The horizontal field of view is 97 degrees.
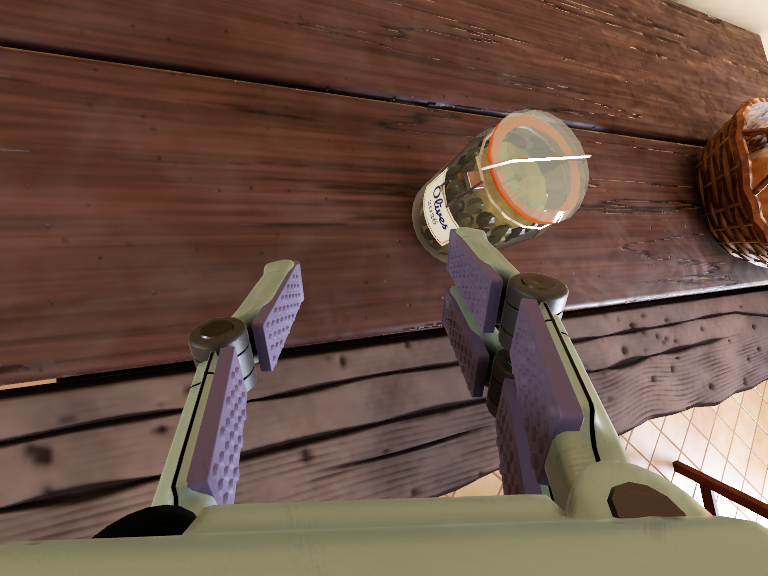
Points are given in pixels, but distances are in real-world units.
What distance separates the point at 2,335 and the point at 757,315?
977mm

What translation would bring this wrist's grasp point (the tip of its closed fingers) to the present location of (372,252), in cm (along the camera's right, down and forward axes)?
(-0.8, -4.0, 21.5)

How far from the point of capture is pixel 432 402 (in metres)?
0.342

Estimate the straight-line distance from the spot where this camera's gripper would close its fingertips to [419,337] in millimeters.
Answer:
231

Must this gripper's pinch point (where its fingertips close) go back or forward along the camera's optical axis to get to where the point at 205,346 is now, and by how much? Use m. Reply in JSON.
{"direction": "back", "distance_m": 0.043}

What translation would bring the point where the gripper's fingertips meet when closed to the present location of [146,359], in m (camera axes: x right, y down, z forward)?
(-0.181, 0.052, 0.134)

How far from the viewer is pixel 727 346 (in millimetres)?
537

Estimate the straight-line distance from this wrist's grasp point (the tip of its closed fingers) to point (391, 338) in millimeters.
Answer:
225

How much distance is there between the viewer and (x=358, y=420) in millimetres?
313

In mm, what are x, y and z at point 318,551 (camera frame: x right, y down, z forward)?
(-6, 25, 32)

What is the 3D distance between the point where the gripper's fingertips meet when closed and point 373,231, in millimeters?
227

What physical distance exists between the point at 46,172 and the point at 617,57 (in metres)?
0.760

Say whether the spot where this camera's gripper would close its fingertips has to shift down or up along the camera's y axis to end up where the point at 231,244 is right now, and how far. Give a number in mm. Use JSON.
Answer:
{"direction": "up", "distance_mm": 42}

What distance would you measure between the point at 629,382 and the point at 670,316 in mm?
138

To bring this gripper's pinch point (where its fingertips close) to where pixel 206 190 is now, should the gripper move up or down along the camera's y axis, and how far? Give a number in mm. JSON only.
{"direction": "up", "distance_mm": 89}

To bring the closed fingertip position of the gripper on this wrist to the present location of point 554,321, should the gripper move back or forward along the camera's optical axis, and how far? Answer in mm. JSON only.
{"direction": "back", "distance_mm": 55}

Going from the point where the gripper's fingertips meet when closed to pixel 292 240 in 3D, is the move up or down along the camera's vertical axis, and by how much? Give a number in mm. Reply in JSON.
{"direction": "up", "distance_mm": 48}

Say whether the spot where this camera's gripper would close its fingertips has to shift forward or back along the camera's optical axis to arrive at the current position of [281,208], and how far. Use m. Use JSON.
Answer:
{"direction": "forward", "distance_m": 0.189}

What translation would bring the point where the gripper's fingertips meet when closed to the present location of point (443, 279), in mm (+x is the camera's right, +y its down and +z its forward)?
(68, -13, 240)

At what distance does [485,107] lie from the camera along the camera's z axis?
1.427ft
